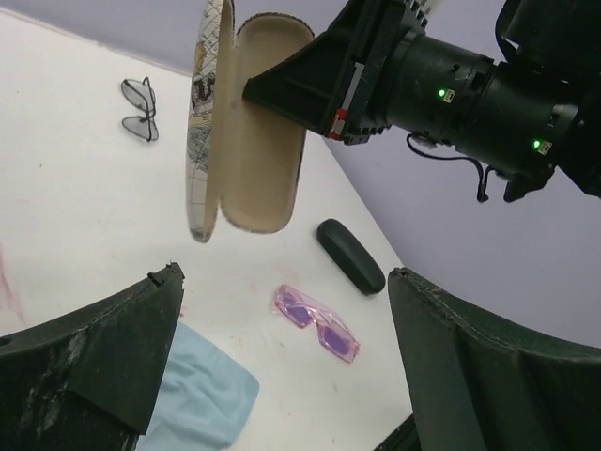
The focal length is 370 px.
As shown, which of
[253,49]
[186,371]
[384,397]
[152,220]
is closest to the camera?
[253,49]

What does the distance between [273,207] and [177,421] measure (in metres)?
0.22

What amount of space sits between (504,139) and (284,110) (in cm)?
13.4

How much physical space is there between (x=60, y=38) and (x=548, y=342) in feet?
2.27

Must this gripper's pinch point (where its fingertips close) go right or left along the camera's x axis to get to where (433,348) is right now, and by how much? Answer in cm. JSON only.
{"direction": "right", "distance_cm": 4.3}

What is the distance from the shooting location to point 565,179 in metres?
0.67

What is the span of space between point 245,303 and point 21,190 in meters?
0.27

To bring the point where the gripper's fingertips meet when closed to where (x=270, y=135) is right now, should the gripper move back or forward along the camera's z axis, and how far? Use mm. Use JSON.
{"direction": "forward", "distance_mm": 103}

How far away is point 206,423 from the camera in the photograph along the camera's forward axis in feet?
1.13

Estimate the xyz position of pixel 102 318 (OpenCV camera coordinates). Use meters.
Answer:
(-0.050, 0.022, 0.091)

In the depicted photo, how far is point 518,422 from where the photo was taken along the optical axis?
0.06 meters

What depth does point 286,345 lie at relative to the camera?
0.47 m

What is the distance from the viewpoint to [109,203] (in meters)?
0.42

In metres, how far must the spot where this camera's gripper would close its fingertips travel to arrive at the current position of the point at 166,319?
0.05

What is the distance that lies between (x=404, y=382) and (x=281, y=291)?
25.1 cm

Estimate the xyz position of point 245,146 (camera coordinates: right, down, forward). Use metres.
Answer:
(-0.039, -0.057, 0.249)

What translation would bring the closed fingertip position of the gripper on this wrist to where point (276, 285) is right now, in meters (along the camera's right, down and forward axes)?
(-0.031, 0.059, 0.373)

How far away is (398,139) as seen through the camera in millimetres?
876

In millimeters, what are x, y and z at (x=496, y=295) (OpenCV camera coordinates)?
(398, 135, 750)

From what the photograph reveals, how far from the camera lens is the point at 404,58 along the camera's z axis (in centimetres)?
21.2

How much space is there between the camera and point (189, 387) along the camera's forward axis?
0.36 metres

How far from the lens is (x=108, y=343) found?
0.300 ft

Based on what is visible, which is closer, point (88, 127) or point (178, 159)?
point (88, 127)

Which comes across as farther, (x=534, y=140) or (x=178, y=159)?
(x=178, y=159)

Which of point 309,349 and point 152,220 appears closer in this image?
point 152,220

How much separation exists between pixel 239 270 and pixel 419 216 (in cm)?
50.7

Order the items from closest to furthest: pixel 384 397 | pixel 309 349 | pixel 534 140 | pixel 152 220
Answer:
pixel 534 140
pixel 152 220
pixel 309 349
pixel 384 397
